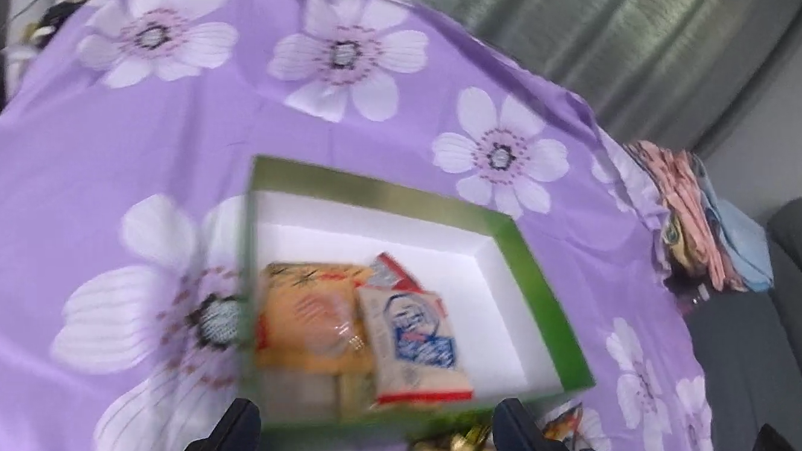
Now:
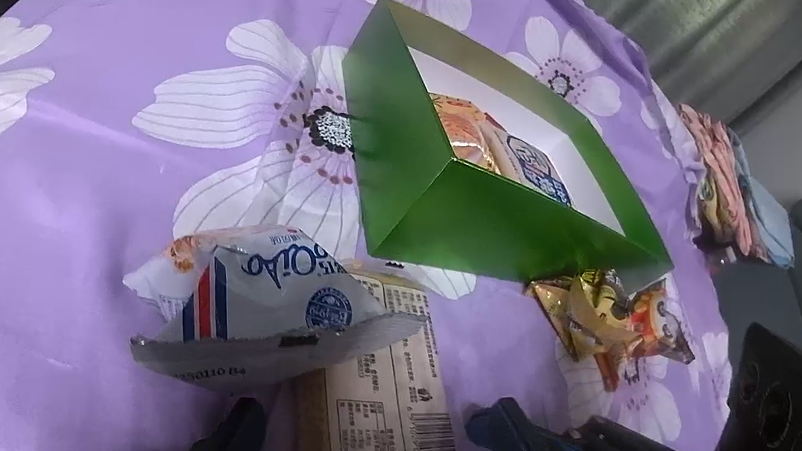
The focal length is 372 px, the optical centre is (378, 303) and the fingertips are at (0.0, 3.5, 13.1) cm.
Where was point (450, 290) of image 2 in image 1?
out of view
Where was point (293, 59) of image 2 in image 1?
[181, 243]
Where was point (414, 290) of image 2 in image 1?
out of view
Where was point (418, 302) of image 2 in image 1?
out of view
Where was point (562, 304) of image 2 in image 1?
out of view
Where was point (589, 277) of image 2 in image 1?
[474, 436]
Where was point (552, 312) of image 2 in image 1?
out of view
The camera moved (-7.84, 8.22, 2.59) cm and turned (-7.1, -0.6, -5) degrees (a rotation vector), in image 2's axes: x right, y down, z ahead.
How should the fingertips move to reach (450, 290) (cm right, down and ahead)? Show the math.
Same point in image 1: out of view, so can't triangulate
Estimated depth ≈ 19.6 cm
Right of the camera = (x - centre x) * depth / focal length = (450 - 378) * 19.6 / 372 = 3.8 cm
Down from the camera = (y - centre y) * depth / focal length = (290 - 303) * 19.6 / 372 = -0.7 cm
Offset = (right, down, depth) - fingertips = (3.8, -0.7, 19.6) - (0.0, 3.5, 13.1) = (3.8, -4.2, 6.5) cm
Between the fingers? no
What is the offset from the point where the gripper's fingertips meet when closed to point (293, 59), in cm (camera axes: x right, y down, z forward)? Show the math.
Same point in image 1: (181, 243)
Lens distortion: too large to triangulate
Estimated depth ≈ 21.6 cm
Right of the camera ≈ -5.9 cm
Down from the camera ≈ -17.2 cm
Offset = (right, down, depth) - fingertips = (-5.9, -17.2, 21.6) - (0.0, 3.5, 13.1) = (-5.9, -20.7, 8.5) cm
Between the fingers? no
